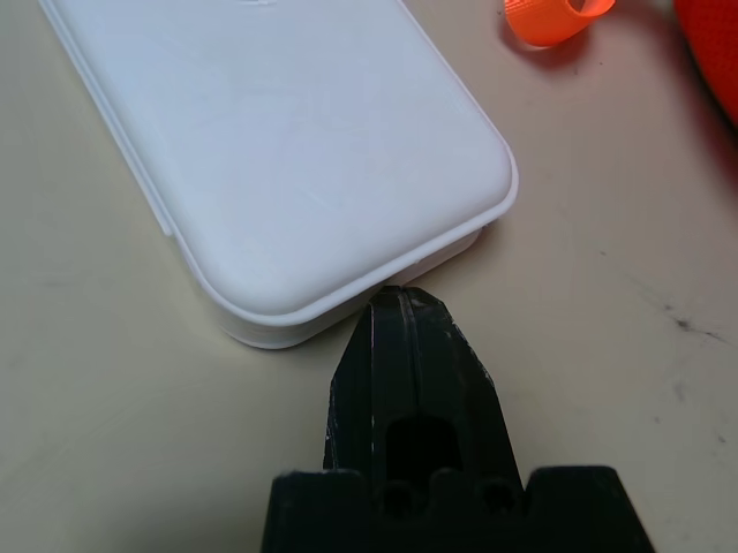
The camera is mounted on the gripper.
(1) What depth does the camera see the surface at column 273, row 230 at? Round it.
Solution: 10 centimetres
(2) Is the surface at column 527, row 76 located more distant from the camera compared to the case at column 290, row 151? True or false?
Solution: True
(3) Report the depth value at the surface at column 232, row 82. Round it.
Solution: 11 centimetres
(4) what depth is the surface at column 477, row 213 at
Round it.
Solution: 12 centimetres
